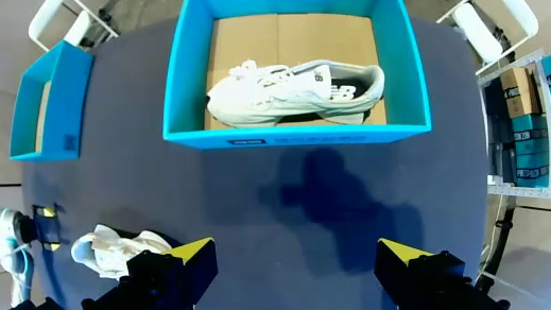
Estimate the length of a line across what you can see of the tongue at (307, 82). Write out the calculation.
Physical span ≈ 4.9 cm
Opposite edges: (295, 82), (330, 82)
Span in the image = 330 - 295 = 35 px
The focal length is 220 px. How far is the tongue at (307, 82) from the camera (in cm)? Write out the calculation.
Depth = focal length * physical span / span in the image = 220 * 4.9 / 35 = 30.8 cm
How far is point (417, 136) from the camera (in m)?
0.417
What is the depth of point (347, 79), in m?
0.358
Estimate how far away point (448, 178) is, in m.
0.417
